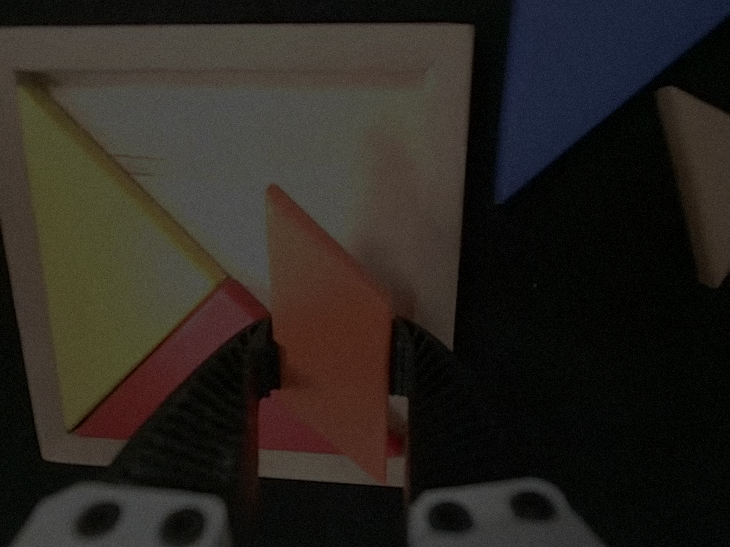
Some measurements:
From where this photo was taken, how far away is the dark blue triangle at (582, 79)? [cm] About 11.6 cm
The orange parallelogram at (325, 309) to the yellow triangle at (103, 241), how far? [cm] About 6.8 cm
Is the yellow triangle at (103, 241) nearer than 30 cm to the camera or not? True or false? True
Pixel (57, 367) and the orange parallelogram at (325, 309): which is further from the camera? Pixel (57, 367)
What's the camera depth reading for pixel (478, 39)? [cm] About 12.3 cm
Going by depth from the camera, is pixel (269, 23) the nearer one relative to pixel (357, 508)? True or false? True
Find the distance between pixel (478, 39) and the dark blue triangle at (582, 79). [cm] About 2.6 cm
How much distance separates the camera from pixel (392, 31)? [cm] About 11.8 cm
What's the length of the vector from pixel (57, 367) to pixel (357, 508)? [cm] About 9.9 cm
